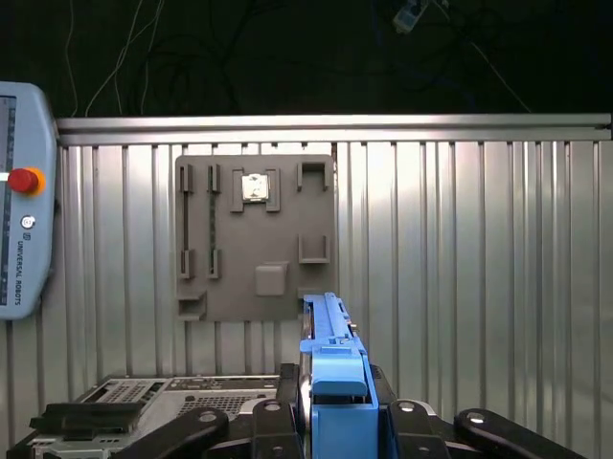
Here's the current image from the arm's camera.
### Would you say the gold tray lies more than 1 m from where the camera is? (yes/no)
I can't see the gold tray here.

### What's the range from the camera to the grey fixture plate?
0.501 m

### If I'm looking through this camera, how far away is the teach pendant?
0.448 m

